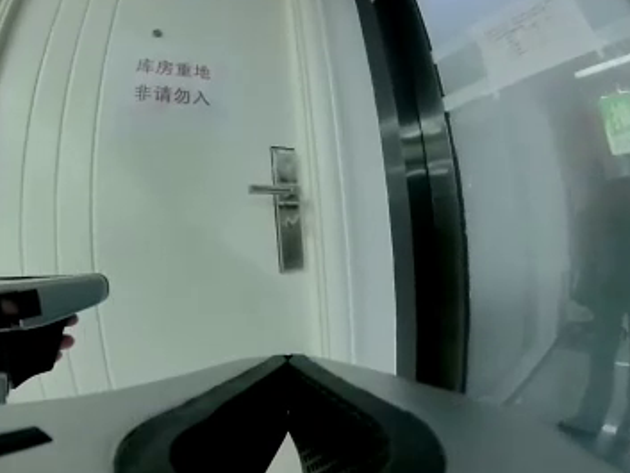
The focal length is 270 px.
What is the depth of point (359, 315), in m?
0.746
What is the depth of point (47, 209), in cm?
46.0
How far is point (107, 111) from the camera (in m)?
0.531
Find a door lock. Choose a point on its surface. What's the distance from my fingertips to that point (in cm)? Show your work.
Where the fingertips would meet: pixel (271, 349), depth ≈ 10.7 cm
Door lock: pixel (282, 236), depth ≈ 69.6 cm
Ahead = object depth - fingertip depth = 69.6 - 10.7 = 58.9 cm
Right of the fingertips ≈ -0.7 cm
Down from the fingertips ≈ -1.8 cm
Total distance = sqrt(ahead^2 + right^2 + down^2) = sqrt(58.9^2 + (-0.7)^2 + (-1.8)^2) = 58.9 cm
